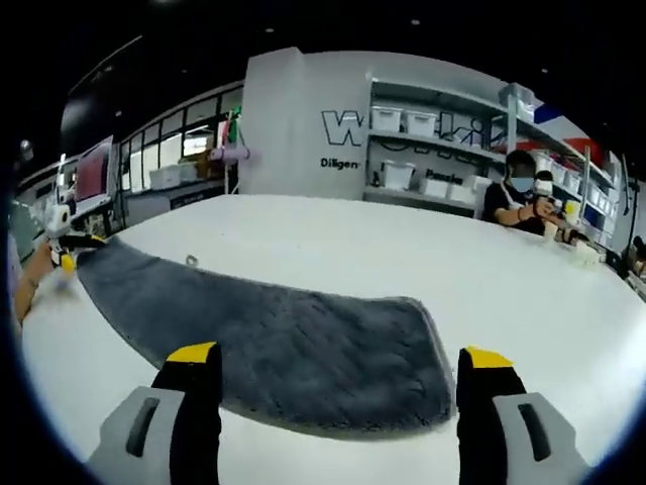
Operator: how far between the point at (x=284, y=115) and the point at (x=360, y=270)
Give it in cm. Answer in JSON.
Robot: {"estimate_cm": 266.6}
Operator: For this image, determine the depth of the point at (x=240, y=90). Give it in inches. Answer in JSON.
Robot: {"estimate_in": 105.1}
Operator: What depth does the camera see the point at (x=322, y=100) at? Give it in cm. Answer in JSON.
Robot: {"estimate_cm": 215.9}
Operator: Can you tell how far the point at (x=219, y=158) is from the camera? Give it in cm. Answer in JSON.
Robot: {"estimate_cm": 185.6}
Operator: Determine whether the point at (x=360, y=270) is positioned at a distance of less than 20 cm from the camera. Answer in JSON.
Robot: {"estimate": false}
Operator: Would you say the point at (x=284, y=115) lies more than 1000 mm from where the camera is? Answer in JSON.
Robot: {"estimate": true}
